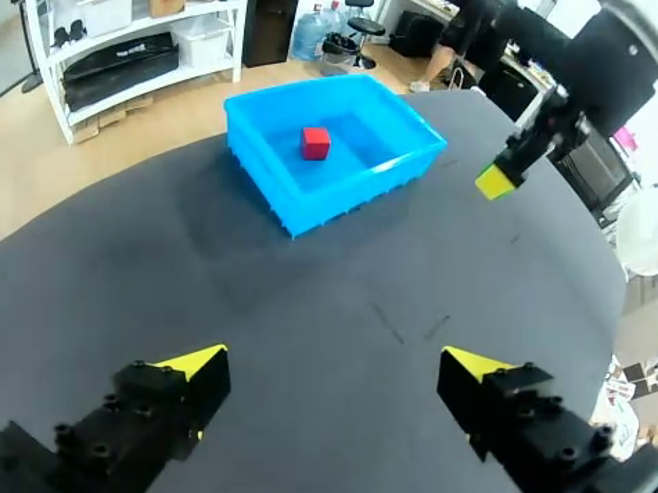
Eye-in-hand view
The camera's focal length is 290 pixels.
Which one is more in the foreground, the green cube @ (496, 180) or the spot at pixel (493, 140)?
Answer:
the green cube @ (496, 180)
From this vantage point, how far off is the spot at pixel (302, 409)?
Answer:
218 millimetres
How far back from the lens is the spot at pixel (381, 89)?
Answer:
366 millimetres
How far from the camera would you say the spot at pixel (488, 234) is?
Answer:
374 millimetres
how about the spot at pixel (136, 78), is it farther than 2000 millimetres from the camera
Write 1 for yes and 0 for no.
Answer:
0
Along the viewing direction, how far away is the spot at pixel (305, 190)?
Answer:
328 millimetres
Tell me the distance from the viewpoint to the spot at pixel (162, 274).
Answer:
246 millimetres
